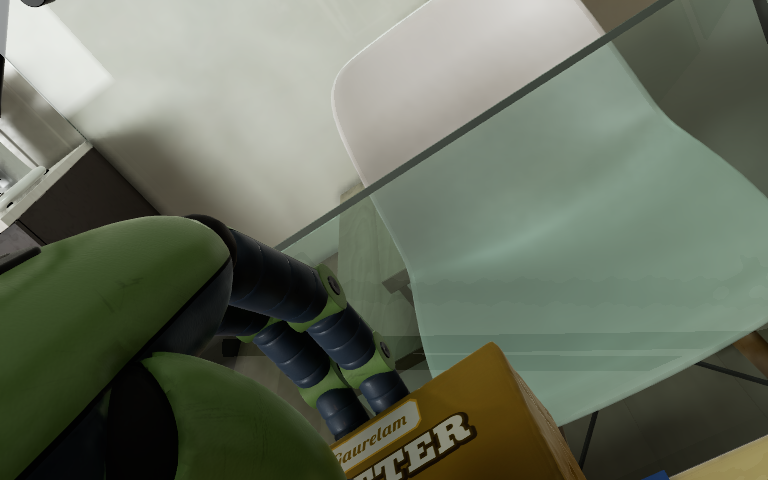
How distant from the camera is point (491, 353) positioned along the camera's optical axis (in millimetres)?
184

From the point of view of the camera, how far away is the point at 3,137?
2.182 meters

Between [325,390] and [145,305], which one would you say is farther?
[325,390]

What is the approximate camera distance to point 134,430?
73mm

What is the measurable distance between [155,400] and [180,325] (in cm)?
1.7

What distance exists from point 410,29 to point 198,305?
89.3 centimetres

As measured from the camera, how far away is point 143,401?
0.076 meters

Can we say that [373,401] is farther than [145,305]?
Yes

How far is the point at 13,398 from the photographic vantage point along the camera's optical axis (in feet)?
0.199

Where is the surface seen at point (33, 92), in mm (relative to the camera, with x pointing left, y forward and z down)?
(1224, 2109, -515)

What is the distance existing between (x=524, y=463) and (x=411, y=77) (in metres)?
0.859

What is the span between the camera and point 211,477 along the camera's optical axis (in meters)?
0.077

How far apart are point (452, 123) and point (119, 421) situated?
3.073 feet

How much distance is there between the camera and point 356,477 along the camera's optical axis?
179 millimetres

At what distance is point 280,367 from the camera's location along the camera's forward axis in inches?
7.86

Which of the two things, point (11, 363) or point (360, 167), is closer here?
point (11, 363)

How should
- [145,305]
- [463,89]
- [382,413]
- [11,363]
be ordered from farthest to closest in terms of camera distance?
[463,89]
[382,413]
[145,305]
[11,363]

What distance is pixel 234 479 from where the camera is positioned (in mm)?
80

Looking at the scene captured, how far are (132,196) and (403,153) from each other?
5.306 ft

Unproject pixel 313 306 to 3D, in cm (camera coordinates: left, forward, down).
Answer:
(2.0, 16.9, 1.9)

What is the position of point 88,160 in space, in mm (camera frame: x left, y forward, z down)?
(1052, 2149, -283)

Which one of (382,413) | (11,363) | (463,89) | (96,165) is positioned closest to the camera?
(11,363)

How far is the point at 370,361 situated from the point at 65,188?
6.755ft
